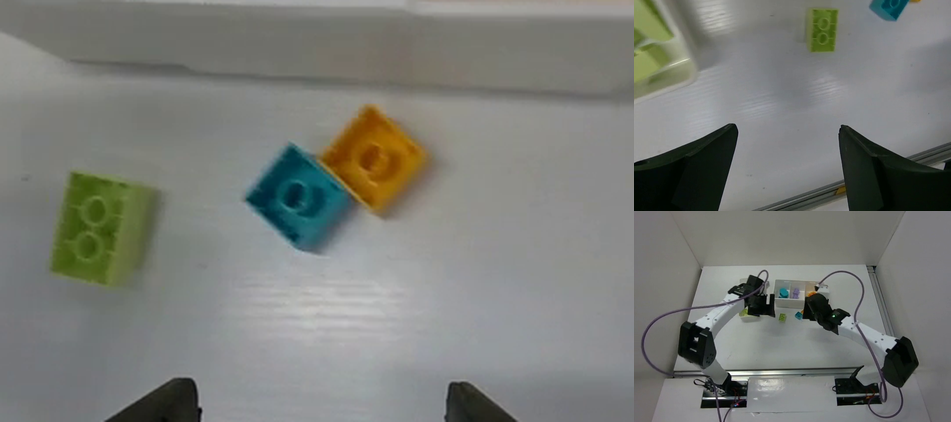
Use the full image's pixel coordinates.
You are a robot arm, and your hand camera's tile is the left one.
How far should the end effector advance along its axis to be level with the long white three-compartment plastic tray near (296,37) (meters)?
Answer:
The long white three-compartment plastic tray near (296,37) is 0.152m ahead.
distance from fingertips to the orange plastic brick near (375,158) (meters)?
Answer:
Looks like 0.157m.
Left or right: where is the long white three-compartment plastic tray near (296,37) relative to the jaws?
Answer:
Left, I think.
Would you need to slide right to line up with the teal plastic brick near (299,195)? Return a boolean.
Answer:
false
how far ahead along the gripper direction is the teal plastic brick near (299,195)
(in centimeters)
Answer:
About 14.1cm.
